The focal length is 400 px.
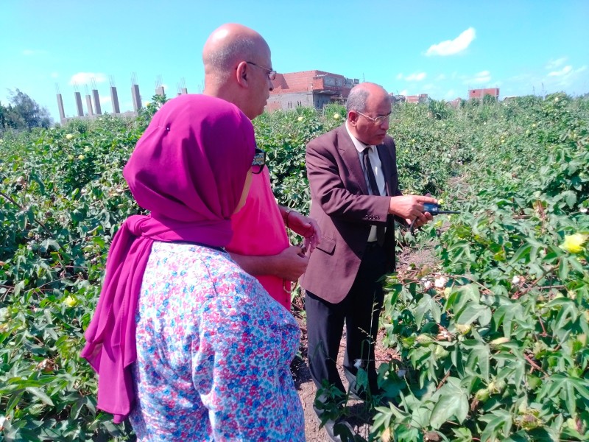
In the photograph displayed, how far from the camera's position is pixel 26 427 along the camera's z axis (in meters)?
1.15

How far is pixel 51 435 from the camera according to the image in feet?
3.92

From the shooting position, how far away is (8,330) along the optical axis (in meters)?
1.51

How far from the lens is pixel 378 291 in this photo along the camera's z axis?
2236mm

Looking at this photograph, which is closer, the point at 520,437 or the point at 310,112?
the point at 520,437

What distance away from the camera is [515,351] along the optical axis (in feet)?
3.31

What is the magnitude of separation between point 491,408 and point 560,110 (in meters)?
9.76

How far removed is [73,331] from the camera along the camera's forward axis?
169 centimetres

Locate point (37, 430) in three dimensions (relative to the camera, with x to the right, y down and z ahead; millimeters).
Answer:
(-747, 610, 1176)

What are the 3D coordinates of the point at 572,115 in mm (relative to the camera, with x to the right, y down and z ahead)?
(6156, -2340, 8945)

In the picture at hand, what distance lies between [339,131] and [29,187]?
2838mm

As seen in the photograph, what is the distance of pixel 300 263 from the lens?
1.35 m

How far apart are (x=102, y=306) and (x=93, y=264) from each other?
1664 millimetres

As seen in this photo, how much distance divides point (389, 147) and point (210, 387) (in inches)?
70.6

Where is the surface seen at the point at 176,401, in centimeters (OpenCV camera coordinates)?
(-25, 37, 84)

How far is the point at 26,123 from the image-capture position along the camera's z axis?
27109 mm

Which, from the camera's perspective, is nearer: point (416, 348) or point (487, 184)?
point (416, 348)

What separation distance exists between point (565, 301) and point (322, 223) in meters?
1.29

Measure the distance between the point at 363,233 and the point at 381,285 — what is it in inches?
14.8

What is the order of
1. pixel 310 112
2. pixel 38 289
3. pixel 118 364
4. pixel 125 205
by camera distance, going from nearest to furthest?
pixel 118 364 → pixel 38 289 → pixel 125 205 → pixel 310 112

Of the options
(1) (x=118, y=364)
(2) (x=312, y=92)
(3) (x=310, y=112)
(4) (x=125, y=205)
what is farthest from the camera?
(2) (x=312, y=92)

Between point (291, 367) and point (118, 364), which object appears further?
point (291, 367)

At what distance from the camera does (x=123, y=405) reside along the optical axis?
0.88 metres
